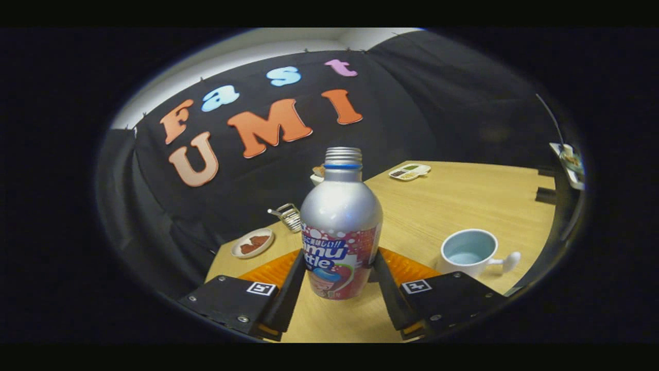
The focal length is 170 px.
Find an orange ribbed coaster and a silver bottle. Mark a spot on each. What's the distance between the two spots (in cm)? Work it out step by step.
Orange ribbed coaster: pixel (275, 268), depth ≈ 10.4 cm
Silver bottle: pixel (341, 226), depth ≈ 10.3 cm
Gap in the image plane ≈ 5.9 cm
Depth gap = 10.4 - 10.3 = 0.1 cm
Distance = sqrt(gap in the image plane^2 + depth gap^2) = sqrt(5.9^2 + 0.1^2) = 5.9 cm
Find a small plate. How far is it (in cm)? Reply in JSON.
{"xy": [252, 243], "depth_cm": 56.5}
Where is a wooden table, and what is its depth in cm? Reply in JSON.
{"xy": [463, 201], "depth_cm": 31.1}
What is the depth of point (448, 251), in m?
0.18
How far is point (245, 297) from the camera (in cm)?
6.1
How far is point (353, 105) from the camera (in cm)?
69.4
